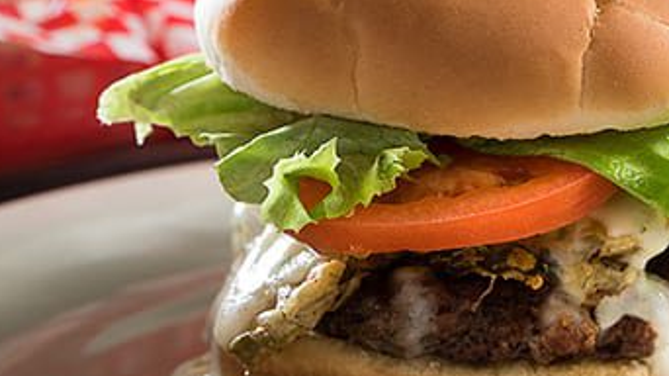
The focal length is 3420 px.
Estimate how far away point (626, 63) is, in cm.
62.5
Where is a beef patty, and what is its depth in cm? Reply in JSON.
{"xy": [533, 304], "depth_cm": 62.7}
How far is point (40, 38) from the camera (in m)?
0.77
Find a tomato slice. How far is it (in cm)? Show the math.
Location: (460, 208)
Endpoints: (292, 235), (609, 181)
Apparent span = sqrt((609 - 292)**2 + (235 - 181)**2) = 322 px
True span ~ 5.8 cm
Depth = focal length * true span / apparent span = 3420 * 5.8 / 322 = 61.6 cm
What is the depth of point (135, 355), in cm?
67.2
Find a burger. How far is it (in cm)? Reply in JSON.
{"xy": [535, 157], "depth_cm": 62.8}
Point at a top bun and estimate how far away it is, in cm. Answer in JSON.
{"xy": [501, 4], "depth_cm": 62.2}
